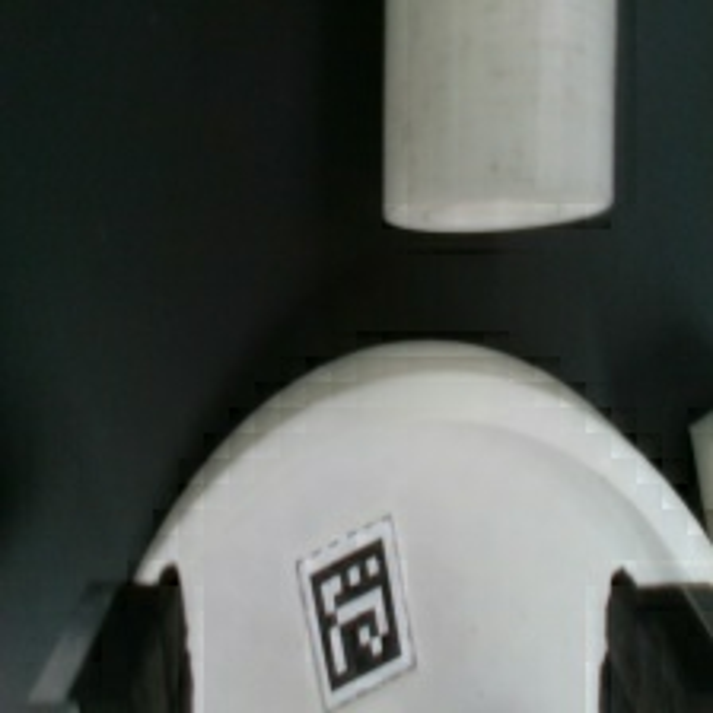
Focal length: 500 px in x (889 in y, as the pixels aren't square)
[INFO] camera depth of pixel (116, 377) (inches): 5.0
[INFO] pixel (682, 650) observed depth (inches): 2.7
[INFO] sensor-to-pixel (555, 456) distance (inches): 5.0
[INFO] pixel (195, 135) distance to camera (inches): 4.7
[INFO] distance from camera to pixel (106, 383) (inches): 5.0
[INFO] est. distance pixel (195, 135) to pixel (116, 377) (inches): 1.6
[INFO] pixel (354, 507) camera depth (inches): 5.0
